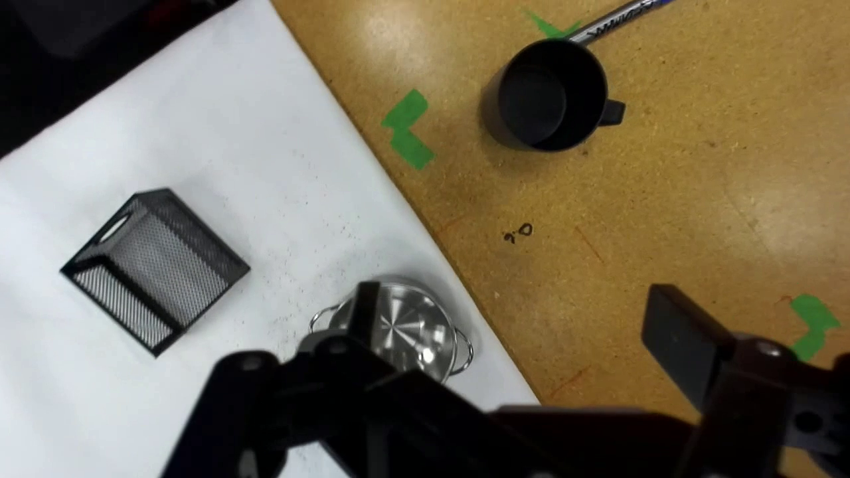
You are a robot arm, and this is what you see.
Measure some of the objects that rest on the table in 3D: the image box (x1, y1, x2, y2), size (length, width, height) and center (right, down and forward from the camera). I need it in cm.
- black mug: [481, 39, 626, 151], [9.5, 8.7, 11.1], [9.6, -11.5, 42.0] cm
- black mesh basket: [61, 189, 250, 356], [11.9, 11.6, 5.5], [-25.1, 2.7, 45.7] cm

